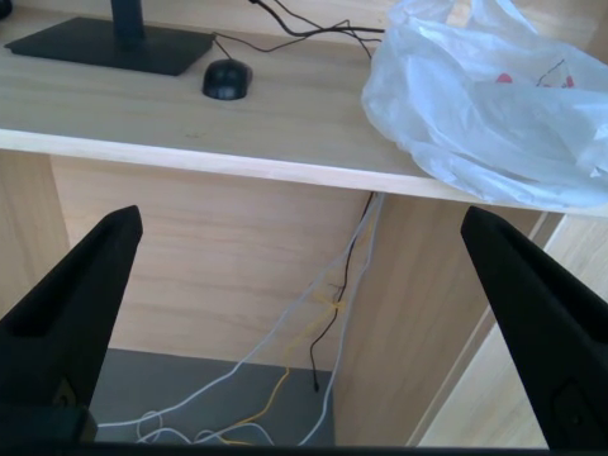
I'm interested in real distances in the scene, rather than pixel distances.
- Pixel (x=227, y=361) to pixel (x=148, y=57), how far? A rough figure will do.
- 94 cm
- What's the camera depth reading for pixel (x=504, y=393)? A rough figure will do.
- 52 cm
- Who's farther from the camera here, pixel (x=227, y=361) or pixel (x=394, y=392)?
- pixel (x=227, y=361)
